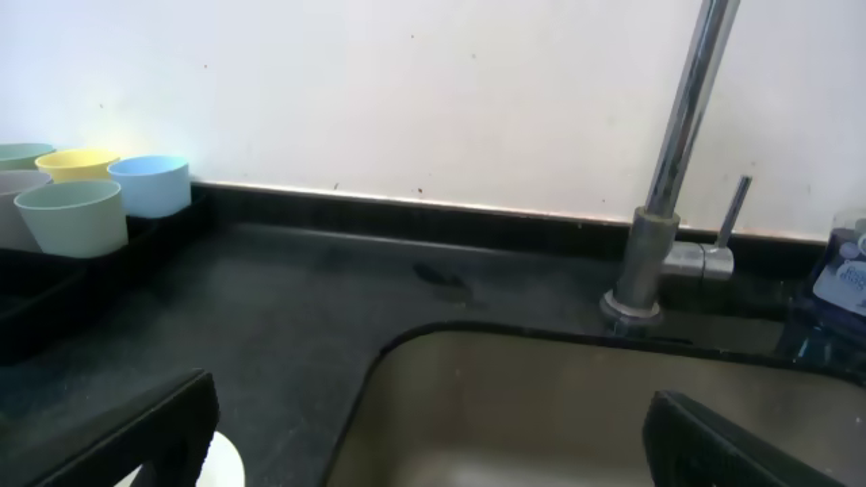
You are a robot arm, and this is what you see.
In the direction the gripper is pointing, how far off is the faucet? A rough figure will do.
Something like 27 centimetres.
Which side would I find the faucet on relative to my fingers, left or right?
My answer: right.
